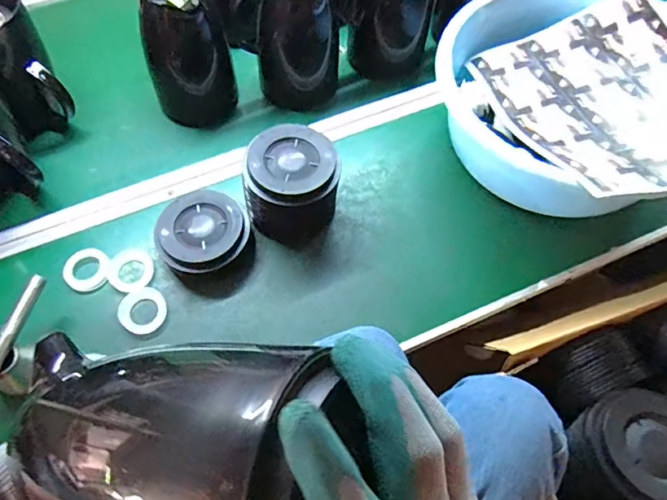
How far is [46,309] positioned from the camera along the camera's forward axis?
596 mm

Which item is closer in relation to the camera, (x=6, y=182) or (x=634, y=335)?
(x=634, y=335)

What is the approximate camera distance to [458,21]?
0.682 meters

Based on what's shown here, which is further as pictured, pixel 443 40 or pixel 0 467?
pixel 443 40

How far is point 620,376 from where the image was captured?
22.47 inches

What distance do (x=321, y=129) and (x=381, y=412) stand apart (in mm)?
607

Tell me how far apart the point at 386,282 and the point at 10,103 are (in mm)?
581

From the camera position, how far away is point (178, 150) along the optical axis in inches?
30.81

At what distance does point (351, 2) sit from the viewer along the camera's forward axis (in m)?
0.728

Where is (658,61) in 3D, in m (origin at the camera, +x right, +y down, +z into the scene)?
(0.433, -0.253, 0.682)

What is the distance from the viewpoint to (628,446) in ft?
1.753

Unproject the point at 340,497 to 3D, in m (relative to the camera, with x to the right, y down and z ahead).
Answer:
(0.002, 0.083, 0.164)

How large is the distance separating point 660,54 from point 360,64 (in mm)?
418

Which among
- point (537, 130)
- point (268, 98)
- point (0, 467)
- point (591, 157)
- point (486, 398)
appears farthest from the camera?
point (268, 98)

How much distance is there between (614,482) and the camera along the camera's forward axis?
1.699 feet

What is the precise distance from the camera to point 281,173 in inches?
23.69

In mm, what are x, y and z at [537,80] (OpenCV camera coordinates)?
(287, -240, 708)

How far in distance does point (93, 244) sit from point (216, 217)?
18.2 cm

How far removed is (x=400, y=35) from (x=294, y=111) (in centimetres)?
20.4

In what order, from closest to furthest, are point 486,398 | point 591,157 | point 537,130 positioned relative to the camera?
point 486,398 < point 591,157 < point 537,130

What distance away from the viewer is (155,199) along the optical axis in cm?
68.5

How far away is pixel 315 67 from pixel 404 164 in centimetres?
20.8

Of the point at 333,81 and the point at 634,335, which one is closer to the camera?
the point at 634,335
